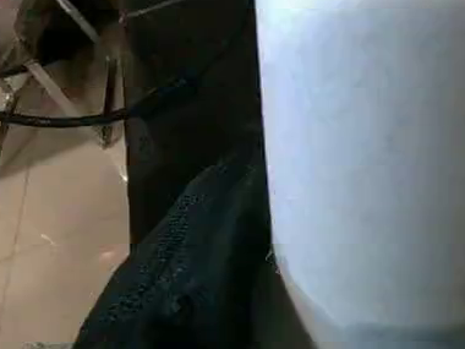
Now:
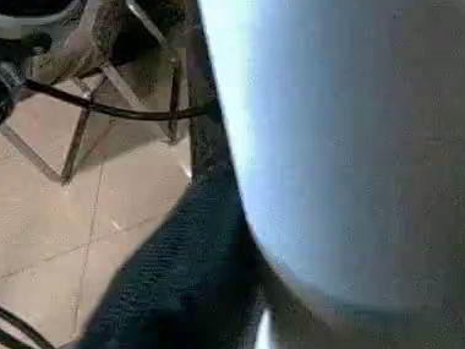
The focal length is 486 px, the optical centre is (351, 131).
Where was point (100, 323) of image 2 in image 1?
on the gripper
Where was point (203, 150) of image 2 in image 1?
[138, 141]
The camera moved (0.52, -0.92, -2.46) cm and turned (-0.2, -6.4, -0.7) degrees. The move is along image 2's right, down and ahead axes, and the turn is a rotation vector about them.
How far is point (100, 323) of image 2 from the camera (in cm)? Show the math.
Match in image 1: it moves with the camera, so can't triangulate
Depth by eye ≈ 5.9 cm
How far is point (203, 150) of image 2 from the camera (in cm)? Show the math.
Match in image 1: (138, 141)
Lens distortion: small
With the camera's turn undone = (138, 141) rotated by (0.2, 6.4, 0.7) degrees = (200, 137)
Shift in y = 137 - 150 = -13 px
Pixels from centre = 137 - 131 = 6 px
Depth = (focal length × move down - pixels from centre × move ahead) / shift = (486 × (-0.92) - 6 × (-2.46)) / (-13) = (-447.12 - (-14.76)) / (-13) = -432.36 / (-13) = 33.3 cm
